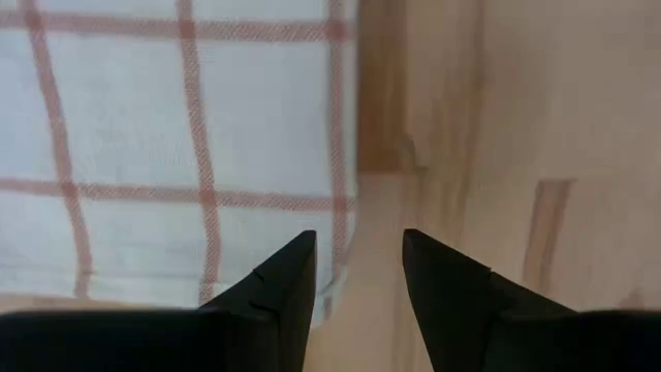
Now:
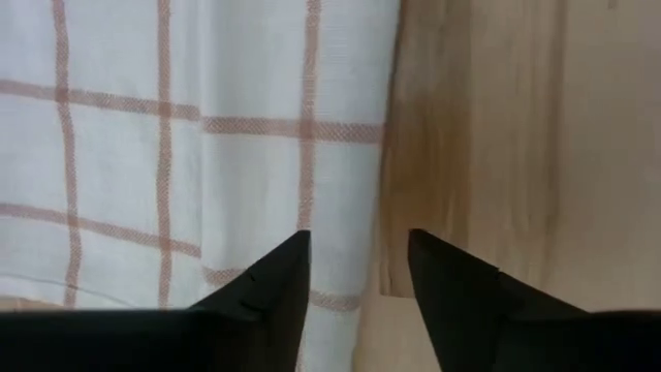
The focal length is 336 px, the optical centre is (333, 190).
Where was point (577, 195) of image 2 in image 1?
[499, 64]
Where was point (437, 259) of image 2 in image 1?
on the gripper
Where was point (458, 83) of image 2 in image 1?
out of view
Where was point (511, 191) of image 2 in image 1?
[443, 62]
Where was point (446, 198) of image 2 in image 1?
[383, 71]
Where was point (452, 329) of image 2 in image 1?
on the gripper
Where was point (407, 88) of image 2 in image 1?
out of view
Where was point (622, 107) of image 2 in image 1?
out of view
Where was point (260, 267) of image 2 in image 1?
on the gripper
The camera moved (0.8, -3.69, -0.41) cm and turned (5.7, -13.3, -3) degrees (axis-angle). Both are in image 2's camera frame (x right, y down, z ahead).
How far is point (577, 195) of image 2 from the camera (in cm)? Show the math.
Match in image 1: (499, 64)
Lens distortion: small
With the camera's turn undone = (499, 64) rotated by (-5.7, 13.3, 3) degrees = (609, 96)
Disparity in y = 96 - 195 = -99 px
Pixels from centre = 96 - 190 = -94 px
Depth = (focal length * move down - pixels from centre * move ahead) / disparity = (336 * (-3.69) - (-94) * (-0.41)) / (-99) = (-1239.84 - 38.54) / (-99) = -1278.38 / (-99) = 12.9 cm
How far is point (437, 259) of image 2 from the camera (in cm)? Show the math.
Match in image 1: it moves with the camera, so can't triangulate
Estimated depth ≈ 8.4 cm
